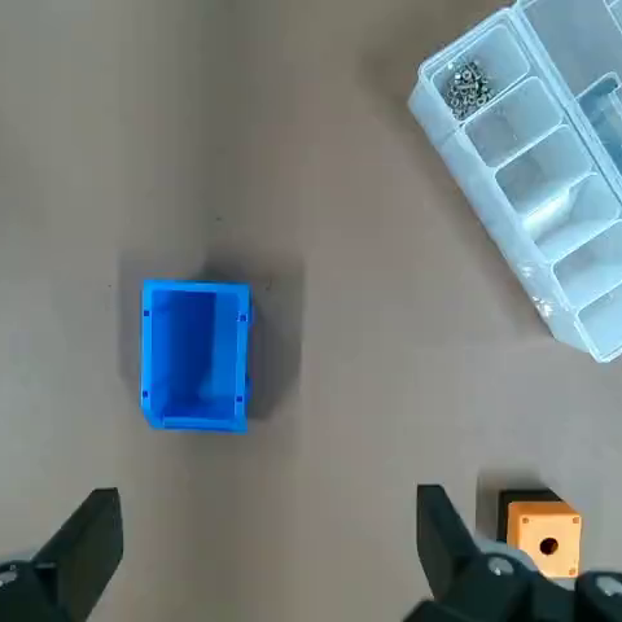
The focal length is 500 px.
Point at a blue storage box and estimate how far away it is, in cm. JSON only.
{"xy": [197, 323], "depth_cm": 60.4}
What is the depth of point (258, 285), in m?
0.603
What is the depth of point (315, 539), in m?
0.638
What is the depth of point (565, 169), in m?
0.528
